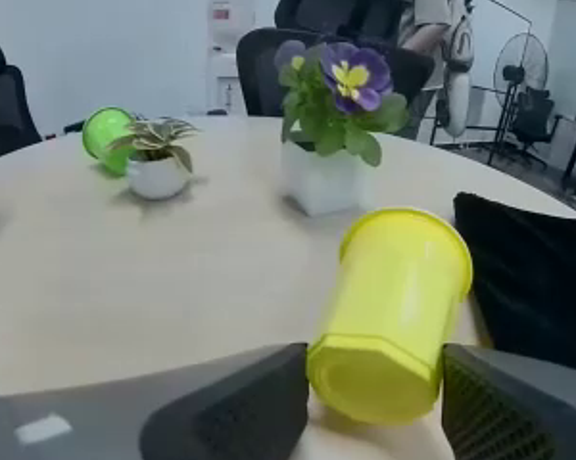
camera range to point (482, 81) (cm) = 225.5
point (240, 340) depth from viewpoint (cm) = 16.6
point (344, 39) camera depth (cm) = 53.7
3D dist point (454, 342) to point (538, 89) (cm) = 389.4
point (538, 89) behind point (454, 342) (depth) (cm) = 214.9
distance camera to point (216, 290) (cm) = 19.9
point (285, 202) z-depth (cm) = 29.9
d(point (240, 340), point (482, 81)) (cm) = 326.5
